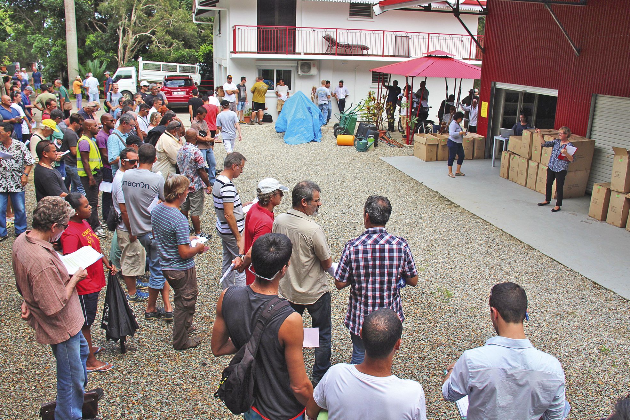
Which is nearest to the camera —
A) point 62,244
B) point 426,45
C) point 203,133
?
point 62,244

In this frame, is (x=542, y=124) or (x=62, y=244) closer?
(x=62, y=244)

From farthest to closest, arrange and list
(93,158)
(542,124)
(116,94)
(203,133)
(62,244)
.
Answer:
(116,94), (542,124), (203,133), (93,158), (62,244)

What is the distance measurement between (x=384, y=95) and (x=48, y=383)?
58.2 ft

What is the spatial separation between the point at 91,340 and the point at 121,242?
4.56ft

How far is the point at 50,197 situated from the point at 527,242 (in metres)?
6.66

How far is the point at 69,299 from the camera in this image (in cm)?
337

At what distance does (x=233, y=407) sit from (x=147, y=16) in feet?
109

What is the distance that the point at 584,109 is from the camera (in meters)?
10.2

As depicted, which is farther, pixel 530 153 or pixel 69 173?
pixel 530 153

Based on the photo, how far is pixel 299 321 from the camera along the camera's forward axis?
8.02ft

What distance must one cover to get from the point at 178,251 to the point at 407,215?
210 inches

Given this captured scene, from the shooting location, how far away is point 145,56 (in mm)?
32062

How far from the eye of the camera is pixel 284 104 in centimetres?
1689

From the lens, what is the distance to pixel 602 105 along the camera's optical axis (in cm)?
982

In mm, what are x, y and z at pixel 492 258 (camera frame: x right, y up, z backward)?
(2542, -690, -7051)

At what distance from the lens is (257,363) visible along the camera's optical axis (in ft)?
8.27

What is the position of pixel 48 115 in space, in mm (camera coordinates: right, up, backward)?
(-5566, 1971, -10305)

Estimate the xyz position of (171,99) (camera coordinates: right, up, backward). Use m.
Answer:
(-6.39, 4.89, -21.91)

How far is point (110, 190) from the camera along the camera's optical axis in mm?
7152

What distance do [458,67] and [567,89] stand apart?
3.68m

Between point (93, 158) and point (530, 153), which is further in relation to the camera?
point (530, 153)

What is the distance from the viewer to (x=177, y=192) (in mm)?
4383
